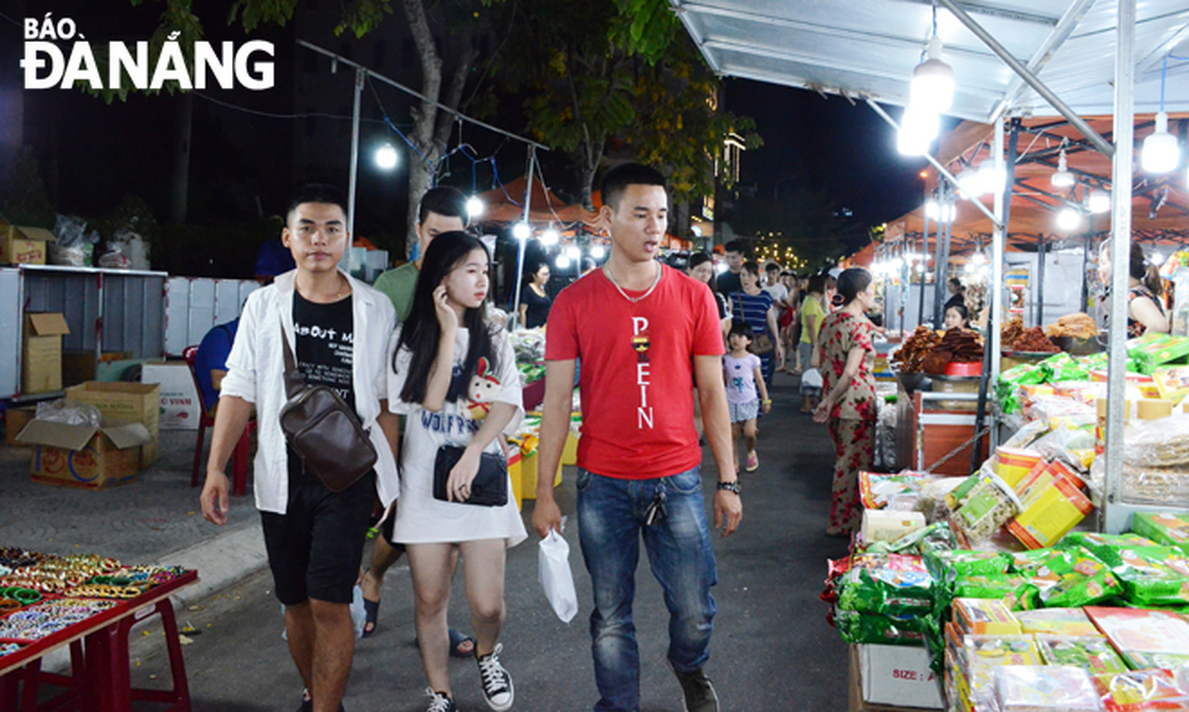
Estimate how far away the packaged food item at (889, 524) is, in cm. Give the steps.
Edges: (860, 525), (925, 526)
Actual span ~ 28.1 cm
Apparent span = sqrt((925 - 860)**2 + (526 - 525)**2) = 65 px
Focal length ~ 840 px
Distance from the camera = focal length * actual span / apparent span = 840 * 28.1 / 65 = 363.1 cm
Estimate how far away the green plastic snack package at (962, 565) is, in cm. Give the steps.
Edges: (926, 565), (1010, 565)
Actual span ~ 27.6 cm
Apparent span = 1010 - 926 = 84 px
Distance from the camera = focal length * actual span / apparent span = 840 * 27.6 / 84 = 276.0 cm
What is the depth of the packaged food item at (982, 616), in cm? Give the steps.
Edges: (952, 620), (1020, 623)
Actual span ~ 18.9 cm
Apparent span = sqrt((1020 - 952)**2 + (623 - 620)**2) = 68 px
Distance from the camera = focal length * actual span / apparent span = 840 * 18.9 / 68 = 233.5 cm
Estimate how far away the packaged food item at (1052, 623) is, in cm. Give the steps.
Edges: (1015, 613), (1099, 635)
Actual span ~ 24.3 cm
Apparent span = sqrt((1099 - 1015)**2 + (635 - 613)**2) = 87 px
Distance from the camera = focal length * actual span / apparent span = 840 * 24.3 / 87 = 234.6 cm
